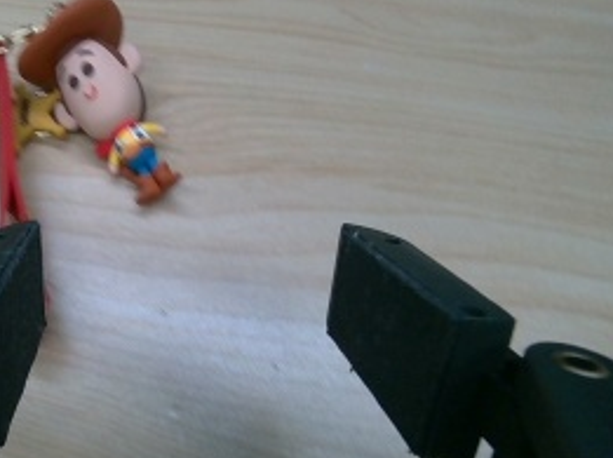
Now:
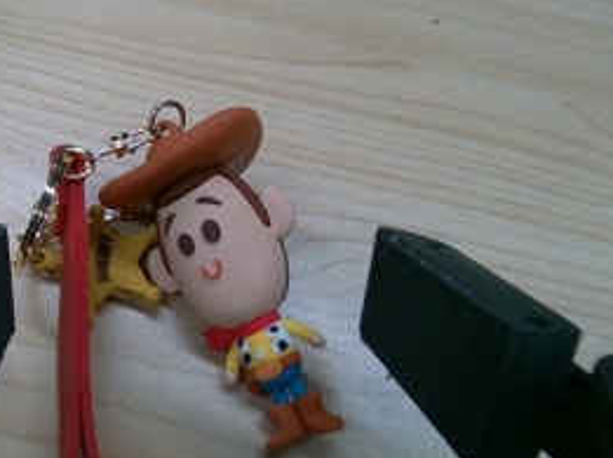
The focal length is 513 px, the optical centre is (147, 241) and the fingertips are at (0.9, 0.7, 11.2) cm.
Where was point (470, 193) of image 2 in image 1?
[276, 63]
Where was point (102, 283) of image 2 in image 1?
[24, 126]
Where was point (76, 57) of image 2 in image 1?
[3, 9]
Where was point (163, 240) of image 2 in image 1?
[61, 88]
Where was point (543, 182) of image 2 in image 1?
[325, 53]
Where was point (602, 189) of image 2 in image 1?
[362, 54]
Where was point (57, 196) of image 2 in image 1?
out of view
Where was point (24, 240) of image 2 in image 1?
out of view
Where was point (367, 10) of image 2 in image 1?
out of view
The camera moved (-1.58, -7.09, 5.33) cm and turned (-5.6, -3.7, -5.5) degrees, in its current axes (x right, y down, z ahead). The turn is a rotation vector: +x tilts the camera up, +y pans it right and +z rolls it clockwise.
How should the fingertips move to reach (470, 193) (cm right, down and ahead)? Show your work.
Same point in image 1: (276, 63)
Lens distortion: small
With the camera's turn undone = (276, 63) rotated by (5.6, 3.7, 5.5) degrees = (338, 16)
Parallax in y = 16 - 193 = -177 px
Pixels from centre = 16 - 241 = -225 px
Depth = (focal length * move down - pixels from centre * move ahead) / parallax = (513 * (-7.09) - (-225) * 5.33) / (-177) = (-3637.17 - (-1199.25)) / (-177) = -2437.92 / (-177) = 13.8 cm
Right of the camera = (x - centre x) * depth / focal length = (470 - 147) * 13.8 / 513 = 8.7 cm
Down from the camera = (y - centre y) * depth / focal length = (193 - 241) * 13.8 / 513 = -1.3 cm
Offset = (right, down, depth) - fingertips = (8.7, -1.3, 13.8) - (0.9, 0.7, 11.2) = (7.8, -2.0, 2.6) cm
Between the fingers? no
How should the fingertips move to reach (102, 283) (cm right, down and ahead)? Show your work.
Same point in image 1: (24, 126)
Lens distortion: small
With the camera's turn undone = (24, 126) rotated by (5.6, 3.7, 5.5) degrees = (70, 64)
Parallax in y = 64 - 283 = -219 px
Pixels from centre = 64 - 241 = -177 px
Depth = (focal length * move down - pixels from centre * move ahead) / parallax = (513 * (-7.09) - (-177) * 5.33) / (-219) = (-3637.17 - (-943.41)) / (-219) = -2693.76 / (-219) = 12.3 cm
Right of the camera = (x - centre x) * depth / focal length = (102 - 147) * 12.3 / 513 = -1.1 cm
Down from the camera = (y - centre y) * depth / focal length = (283 - 241) * 12.3 / 513 = 1.0 cm
Offset = (right, down, depth) - fingertips = (-1.1, 1.0, 12.3) - (0.9, 0.7, 11.2) = (-2.0, 0.3, 1.1) cm
Between the fingers? maybe
